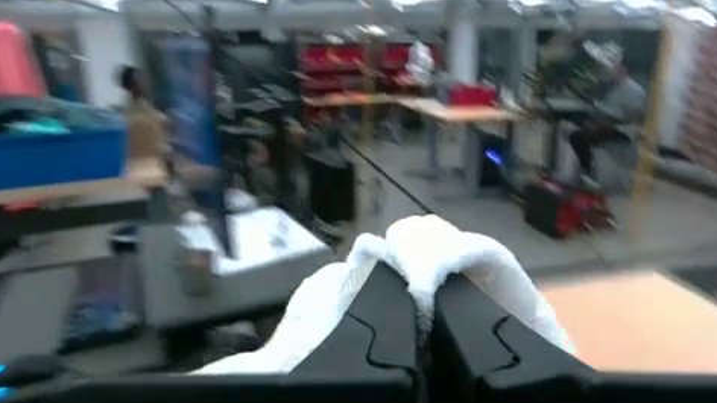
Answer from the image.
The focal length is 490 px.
Prompt: Please compute the straight-line distance between the spot at pixel (593, 195) and the spot at pixel (388, 350).
A) 1.9 m B) 3.7 m
Response: B

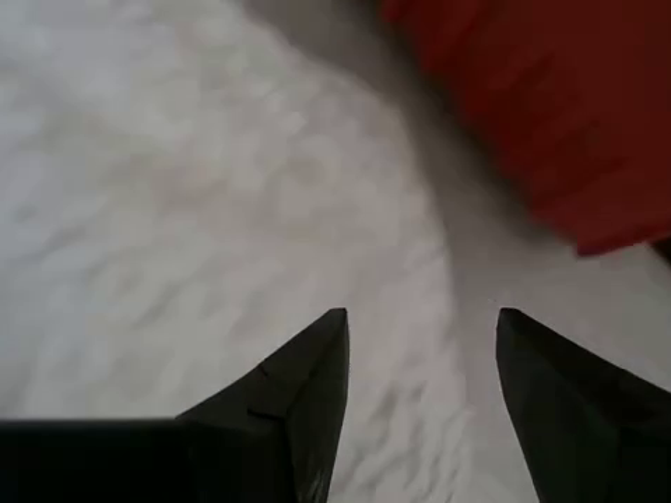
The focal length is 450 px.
Prompt: Please compute the straight-line distance between the spot at pixel (389, 428) and the spot at pixel (69, 139).
Response: 0.2 m

